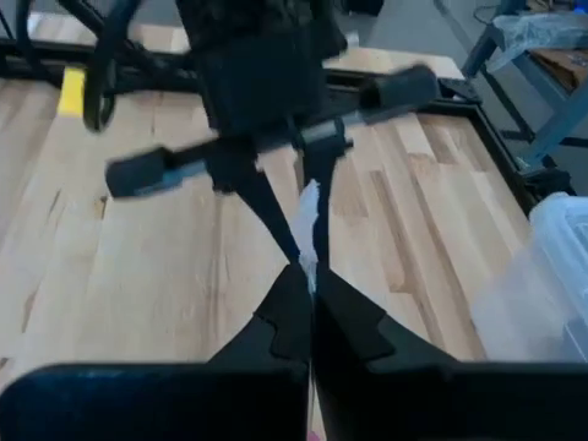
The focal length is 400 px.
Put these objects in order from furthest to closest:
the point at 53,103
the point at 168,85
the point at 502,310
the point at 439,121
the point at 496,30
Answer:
the point at 496,30
the point at 439,121
the point at 168,85
the point at 53,103
the point at 502,310

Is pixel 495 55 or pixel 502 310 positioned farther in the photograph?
pixel 495 55

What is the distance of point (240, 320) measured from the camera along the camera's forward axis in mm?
380

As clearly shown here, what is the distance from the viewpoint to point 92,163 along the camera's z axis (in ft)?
1.51

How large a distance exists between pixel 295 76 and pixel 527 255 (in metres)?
0.28

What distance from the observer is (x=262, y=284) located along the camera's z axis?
0.41m

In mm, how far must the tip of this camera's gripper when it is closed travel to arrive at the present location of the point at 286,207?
370

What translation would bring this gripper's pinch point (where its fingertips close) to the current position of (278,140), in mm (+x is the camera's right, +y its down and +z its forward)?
(-12, -62, 110)

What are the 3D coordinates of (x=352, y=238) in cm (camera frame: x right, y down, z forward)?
(6.7, 2.1, 46.9)

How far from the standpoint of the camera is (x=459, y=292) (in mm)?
452

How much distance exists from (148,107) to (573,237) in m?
0.50

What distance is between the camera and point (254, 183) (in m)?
0.21

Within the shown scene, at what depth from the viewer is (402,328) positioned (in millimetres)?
71

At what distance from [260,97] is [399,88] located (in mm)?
75

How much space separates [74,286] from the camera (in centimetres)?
36.5

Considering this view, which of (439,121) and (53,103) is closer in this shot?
(53,103)

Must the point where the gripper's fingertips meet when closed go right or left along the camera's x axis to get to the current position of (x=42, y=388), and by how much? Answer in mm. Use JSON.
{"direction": "left", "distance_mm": 25}

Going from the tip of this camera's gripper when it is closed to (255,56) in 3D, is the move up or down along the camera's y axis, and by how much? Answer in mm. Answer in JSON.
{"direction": "up", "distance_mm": 97}

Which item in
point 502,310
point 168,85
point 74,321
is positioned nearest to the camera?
point 74,321

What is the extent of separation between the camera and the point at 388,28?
2.42 metres

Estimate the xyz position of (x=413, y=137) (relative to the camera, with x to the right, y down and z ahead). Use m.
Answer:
(0.179, -0.125, 0.609)

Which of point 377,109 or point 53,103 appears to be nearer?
point 377,109

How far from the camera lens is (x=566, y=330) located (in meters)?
0.32

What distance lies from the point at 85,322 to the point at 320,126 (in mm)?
280

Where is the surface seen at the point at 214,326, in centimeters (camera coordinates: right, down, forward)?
(-7.5, 10.0, 37.1)

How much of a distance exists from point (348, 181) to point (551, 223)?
24.9 cm

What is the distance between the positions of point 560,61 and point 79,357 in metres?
1.77
